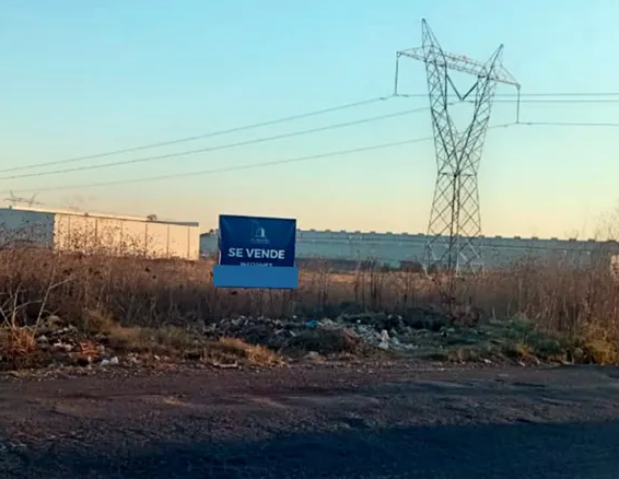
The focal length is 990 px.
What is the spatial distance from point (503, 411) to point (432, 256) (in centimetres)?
4507

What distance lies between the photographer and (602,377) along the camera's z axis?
59.8 ft

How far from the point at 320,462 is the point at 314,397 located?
3.80 m

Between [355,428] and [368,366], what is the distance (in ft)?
21.8

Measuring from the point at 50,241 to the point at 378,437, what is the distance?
59.1ft

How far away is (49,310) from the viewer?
22.4 meters

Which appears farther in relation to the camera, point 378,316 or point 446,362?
point 378,316

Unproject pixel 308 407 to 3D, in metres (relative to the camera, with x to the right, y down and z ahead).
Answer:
(0.00, 2.22, 13.07)

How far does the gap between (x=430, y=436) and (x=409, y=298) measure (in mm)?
18756

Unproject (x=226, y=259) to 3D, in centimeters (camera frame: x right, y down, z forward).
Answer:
(-191, 48, 2332)

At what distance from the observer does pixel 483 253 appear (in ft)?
187

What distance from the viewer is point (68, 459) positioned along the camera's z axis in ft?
31.6

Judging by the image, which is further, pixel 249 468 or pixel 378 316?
pixel 378 316

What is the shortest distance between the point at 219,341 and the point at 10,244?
697cm

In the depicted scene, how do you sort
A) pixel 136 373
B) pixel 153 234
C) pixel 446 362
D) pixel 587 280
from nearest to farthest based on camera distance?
pixel 136 373, pixel 446 362, pixel 587 280, pixel 153 234

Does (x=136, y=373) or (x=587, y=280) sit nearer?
(x=136, y=373)

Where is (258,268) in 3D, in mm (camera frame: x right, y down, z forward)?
(-1188, 694, 23627)

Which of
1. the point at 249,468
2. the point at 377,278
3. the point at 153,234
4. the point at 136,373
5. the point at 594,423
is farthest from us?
the point at 153,234

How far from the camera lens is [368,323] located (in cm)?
2708

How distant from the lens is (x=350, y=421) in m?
12.2

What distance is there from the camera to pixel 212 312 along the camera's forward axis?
25991mm

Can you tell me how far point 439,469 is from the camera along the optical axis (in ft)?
33.1

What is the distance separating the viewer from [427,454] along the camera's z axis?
10752mm
